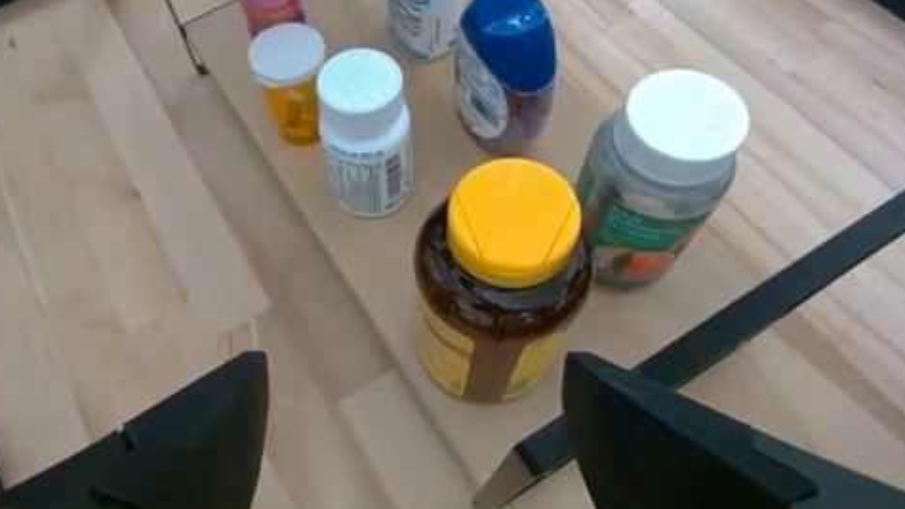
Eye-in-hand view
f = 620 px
**If the blue-capped bottle seen at (507, 35) were moved farther out on its current side of the gripper, which way would it go in the image, right or left?**
right

**Seen from the wrist camera, if a straight sideways move brings the gripper against the yellow cap seen at (515, 208), which side of the yellow cap seen at (515, 208), right or left, gets touched?**
left

**Using only one horizontal arrow key, which one, right or left, walks a crosshair from the yellow cap seen at (515, 208) onto the white cap seen at (684, 121)?**
right

**Suppose the image is cut down the middle and the two halves trade places. Would the white cap seen at (684, 121) then sit in the left-hand half?**
yes

